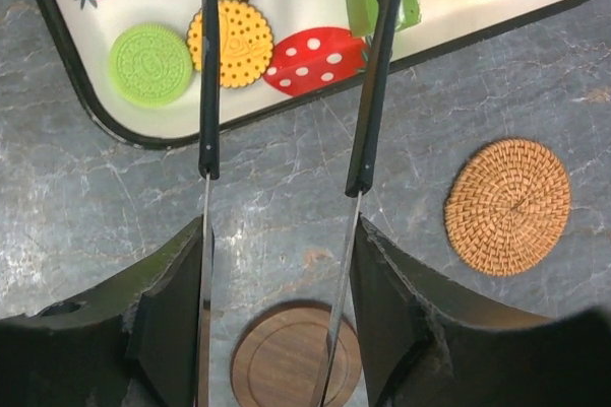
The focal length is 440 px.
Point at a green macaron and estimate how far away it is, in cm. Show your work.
Pixel: (148, 60)
Edges: (131, 28), (168, 103)
Apparent size = sqrt((168 - 131)**2 + (103 - 28)**2) = 84 px
Real size ~ 4.4 cm
Depth = focal length * real size / apparent size = 440 * 4.4 / 84 = 23.0 cm
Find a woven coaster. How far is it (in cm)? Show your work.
Pixel: (507, 204)
Edges: (477, 269), (540, 144)
Apparent size = sqrt((540 - 477)**2 + (269 - 144)**2) = 140 px
Real size ~ 9.8 cm
Depth = focal length * real size / apparent size = 440 * 9.8 / 140 = 30.8 cm
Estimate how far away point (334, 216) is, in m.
0.287
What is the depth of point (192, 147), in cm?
26.2
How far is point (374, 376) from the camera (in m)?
0.104
